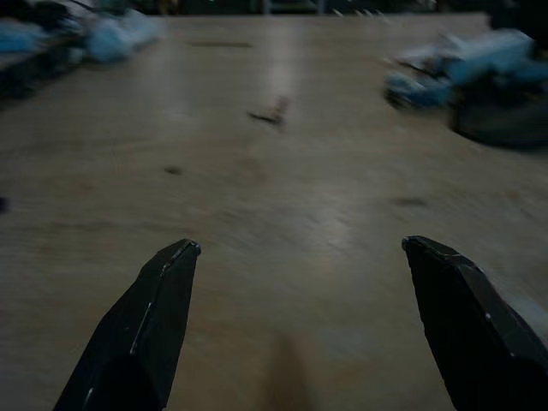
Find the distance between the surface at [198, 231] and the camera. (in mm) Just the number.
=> 239
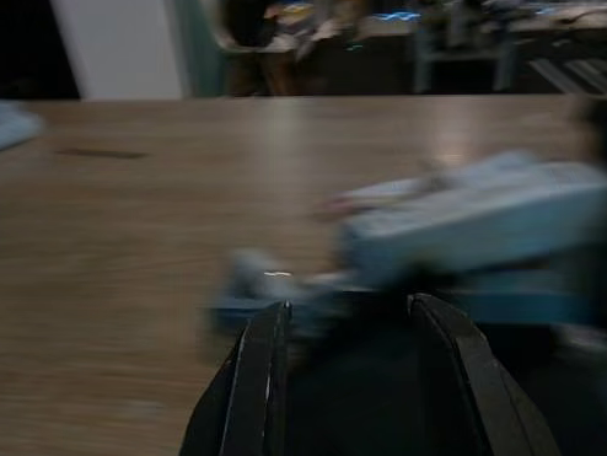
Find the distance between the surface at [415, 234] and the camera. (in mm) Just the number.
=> 194
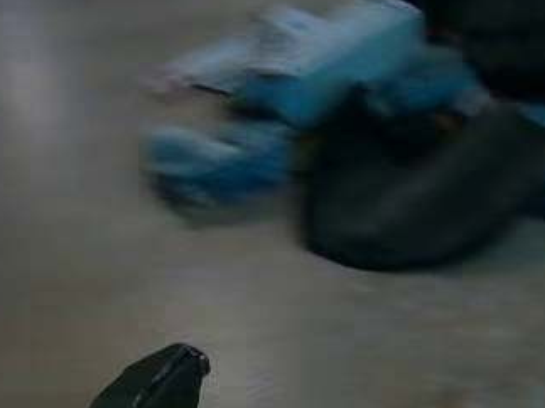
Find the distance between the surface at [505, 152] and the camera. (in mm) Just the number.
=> 282
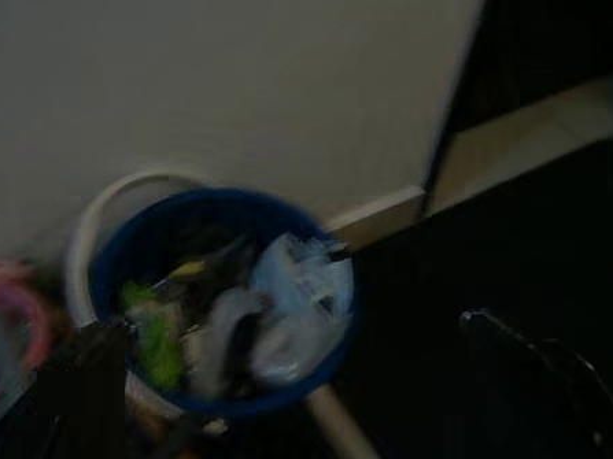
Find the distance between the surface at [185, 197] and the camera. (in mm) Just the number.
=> 724
